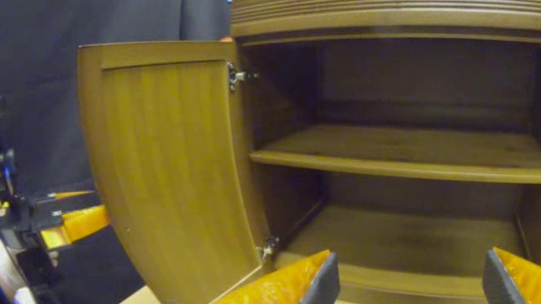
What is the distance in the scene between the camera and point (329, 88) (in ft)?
2.73

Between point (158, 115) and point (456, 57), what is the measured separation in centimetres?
67.9

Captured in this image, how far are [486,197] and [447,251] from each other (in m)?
0.23

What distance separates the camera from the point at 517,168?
35.4 centimetres

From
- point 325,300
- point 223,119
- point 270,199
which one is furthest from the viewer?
point 270,199

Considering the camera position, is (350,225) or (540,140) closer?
(540,140)

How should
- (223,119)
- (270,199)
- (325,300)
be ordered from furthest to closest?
(270,199), (223,119), (325,300)

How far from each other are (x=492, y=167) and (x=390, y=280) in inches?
13.50

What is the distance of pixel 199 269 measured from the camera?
1.685 ft

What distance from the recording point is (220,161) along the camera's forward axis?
0.55 m

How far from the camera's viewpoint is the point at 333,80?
32.31 inches

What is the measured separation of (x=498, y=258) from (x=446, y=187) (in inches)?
28.59

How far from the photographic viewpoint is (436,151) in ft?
1.62

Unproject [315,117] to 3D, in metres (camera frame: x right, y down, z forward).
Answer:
(0.125, -0.107, 0.847)

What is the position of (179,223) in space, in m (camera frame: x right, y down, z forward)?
(-0.159, 0.126, 0.483)

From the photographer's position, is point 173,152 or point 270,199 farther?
point 270,199

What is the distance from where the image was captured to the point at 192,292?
49.4 cm

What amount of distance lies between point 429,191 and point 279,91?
50.6cm

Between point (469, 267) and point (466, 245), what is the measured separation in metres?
0.10

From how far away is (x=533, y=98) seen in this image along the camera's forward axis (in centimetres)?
53.0

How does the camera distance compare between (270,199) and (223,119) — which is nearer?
(223,119)

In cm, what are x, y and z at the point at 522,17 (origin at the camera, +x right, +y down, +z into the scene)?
(29.0, -19.6, 25.1)

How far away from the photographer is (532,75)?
521 millimetres
